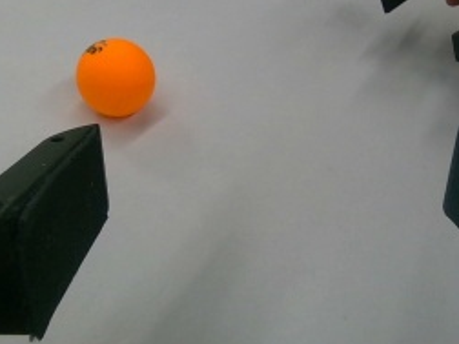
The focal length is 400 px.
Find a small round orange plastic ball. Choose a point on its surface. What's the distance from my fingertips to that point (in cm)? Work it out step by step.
Where the fingertips would meet: at (270, 145), depth ≈ 11.2 cm
Small round orange plastic ball: at (115, 70), depth ≈ 19.1 cm
Forward = object depth − fingertip depth = 19.1 − 11.2 = 7.9 cm
Right of the fingertips ≈ -6.8 cm
Down from the fingertips ≈ -3.5 cm
Total distance = √(forward² + right² + down²) = √(7.9² + (-6.8)² + (-3.5)²) = 11.0 cm
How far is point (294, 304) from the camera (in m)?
0.16
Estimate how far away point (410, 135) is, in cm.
25.2
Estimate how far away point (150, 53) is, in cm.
26.0
